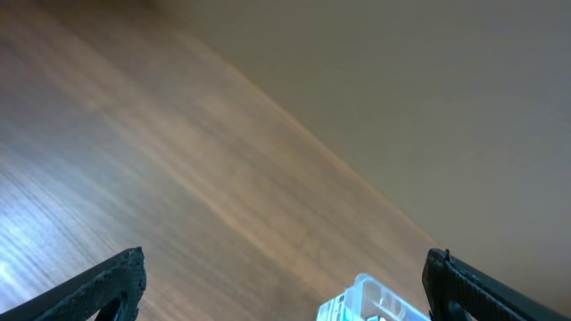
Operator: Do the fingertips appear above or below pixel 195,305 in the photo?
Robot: above
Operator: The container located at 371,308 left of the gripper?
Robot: no
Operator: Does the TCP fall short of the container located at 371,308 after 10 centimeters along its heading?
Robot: yes
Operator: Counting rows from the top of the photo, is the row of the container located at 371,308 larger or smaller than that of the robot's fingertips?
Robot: larger
